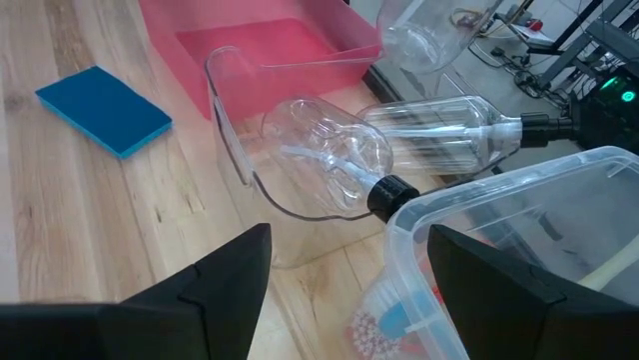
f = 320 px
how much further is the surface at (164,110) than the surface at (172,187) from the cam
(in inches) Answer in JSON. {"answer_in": 1.9}
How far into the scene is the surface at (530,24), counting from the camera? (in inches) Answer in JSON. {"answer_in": 124.3}
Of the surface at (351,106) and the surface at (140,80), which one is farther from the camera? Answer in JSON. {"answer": "surface at (351,106)"}
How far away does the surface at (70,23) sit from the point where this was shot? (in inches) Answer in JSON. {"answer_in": 15.0}
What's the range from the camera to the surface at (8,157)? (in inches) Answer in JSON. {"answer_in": 10.6}
